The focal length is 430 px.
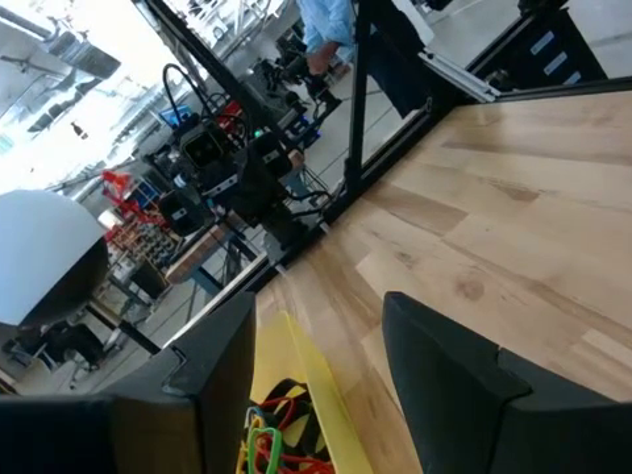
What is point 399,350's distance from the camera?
0.094m

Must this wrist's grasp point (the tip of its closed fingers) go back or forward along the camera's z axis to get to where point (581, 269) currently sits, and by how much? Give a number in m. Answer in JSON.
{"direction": "forward", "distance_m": 0.195}

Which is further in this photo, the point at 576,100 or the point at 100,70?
the point at 100,70

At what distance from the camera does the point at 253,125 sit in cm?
59.4

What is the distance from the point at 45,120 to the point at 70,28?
85.7 centimetres

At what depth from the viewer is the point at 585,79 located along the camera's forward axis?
2.352 ft

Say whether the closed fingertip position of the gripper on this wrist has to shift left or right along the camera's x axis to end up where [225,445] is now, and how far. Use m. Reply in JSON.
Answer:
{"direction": "left", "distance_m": 0.019}

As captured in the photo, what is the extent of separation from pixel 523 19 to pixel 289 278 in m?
0.571

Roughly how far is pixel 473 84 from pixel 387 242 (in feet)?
1.050

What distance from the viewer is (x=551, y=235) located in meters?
0.351

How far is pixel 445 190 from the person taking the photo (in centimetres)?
54.4

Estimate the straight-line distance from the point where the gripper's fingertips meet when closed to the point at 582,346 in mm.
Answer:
220

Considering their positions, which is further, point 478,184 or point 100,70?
point 100,70

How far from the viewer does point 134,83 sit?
13.077 ft

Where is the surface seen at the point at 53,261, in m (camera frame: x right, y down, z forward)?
(-0.361, 0.033, 0.560)

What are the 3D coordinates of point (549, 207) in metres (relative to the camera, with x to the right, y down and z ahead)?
(0.200, -0.025, 0.377)

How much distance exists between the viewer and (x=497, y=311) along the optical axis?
1.082 feet

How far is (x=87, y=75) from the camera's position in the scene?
150.95 inches

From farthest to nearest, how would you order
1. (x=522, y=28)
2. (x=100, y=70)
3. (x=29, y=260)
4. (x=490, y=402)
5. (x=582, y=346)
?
(x=100, y=70) → (x=522, y=28) → (x=29, y=260) → (x=582, y=346) → (x=490, y=402)

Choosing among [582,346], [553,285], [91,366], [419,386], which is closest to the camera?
[419,386]

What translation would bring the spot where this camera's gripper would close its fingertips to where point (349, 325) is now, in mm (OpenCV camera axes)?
(32, 76, 354)

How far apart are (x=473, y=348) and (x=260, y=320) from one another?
603mm

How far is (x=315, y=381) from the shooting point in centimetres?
34.4

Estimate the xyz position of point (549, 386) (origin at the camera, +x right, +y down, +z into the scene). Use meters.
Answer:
(0.034, 0.022, 0.063)

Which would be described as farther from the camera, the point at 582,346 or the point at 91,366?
the point at 91,366

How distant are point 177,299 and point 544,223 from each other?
3942mm

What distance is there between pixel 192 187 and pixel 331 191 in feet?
0.818
